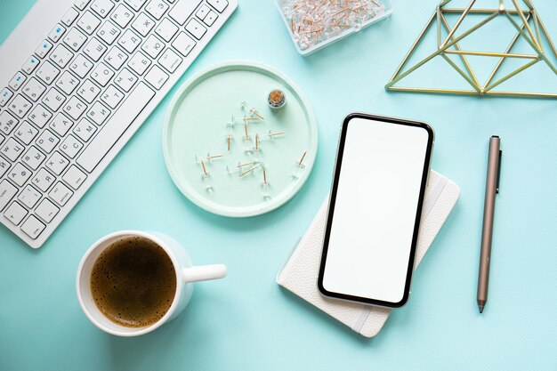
In camera coordinates, the white notebook has a depth of 662 millimeters.
In camera coordinates, the white coffee mug has a depth of 608 millimeters.
In camera coordinates, the gray pen has a depth of 671 millimeters.
In camera coordinates, the smartphone has a depth of 657 millimeters.
